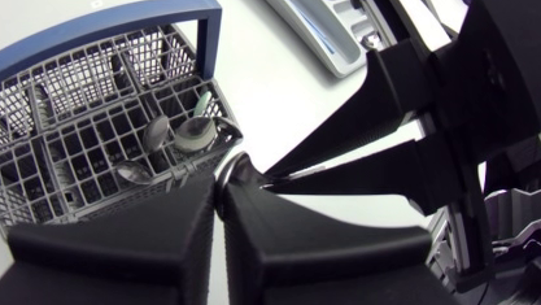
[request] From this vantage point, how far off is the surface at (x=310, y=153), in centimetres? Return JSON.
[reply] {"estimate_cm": 13.0}
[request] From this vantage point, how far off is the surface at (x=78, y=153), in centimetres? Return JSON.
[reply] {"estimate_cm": 18.8}
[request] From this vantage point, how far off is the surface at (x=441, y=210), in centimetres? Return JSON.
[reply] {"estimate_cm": 44.4}
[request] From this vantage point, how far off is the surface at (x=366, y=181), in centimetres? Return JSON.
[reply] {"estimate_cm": 11.7}
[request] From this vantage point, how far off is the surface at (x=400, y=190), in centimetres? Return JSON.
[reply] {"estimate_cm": 11.0}
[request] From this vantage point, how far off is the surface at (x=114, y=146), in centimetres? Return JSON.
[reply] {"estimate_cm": 20.7}
